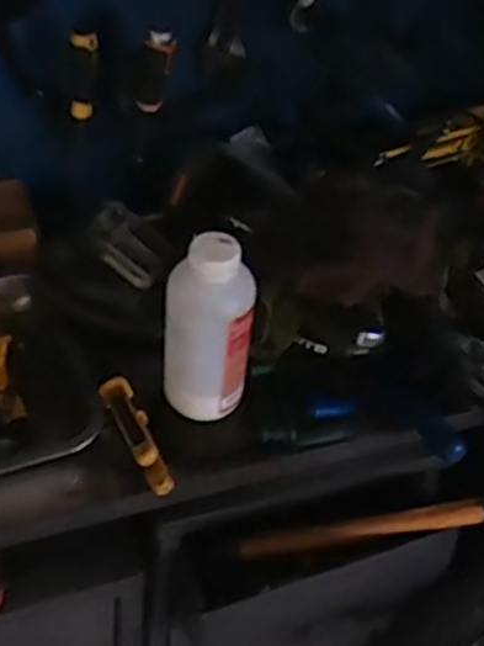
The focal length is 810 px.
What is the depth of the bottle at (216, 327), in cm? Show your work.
Edges: (214, 231), (204, 422)
Actual size ≈ 16.4 cm
Size in pixels = sqrt((214 - 204)^2 + (422 - 231)^2) = 191 px
Distance = focal length * actual size / size in pixels = 810 * 16.4 / 191 = 69.5 cm
